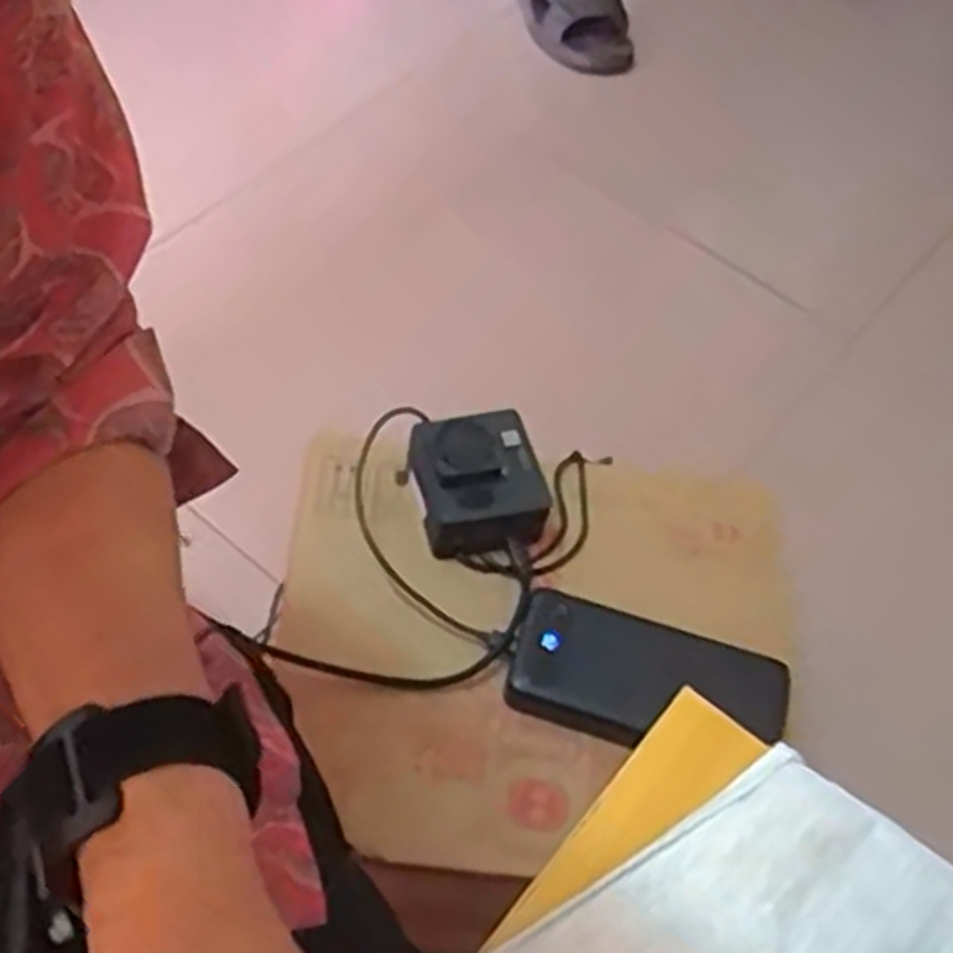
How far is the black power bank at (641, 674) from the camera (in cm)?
63.6
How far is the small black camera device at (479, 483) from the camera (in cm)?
69.4
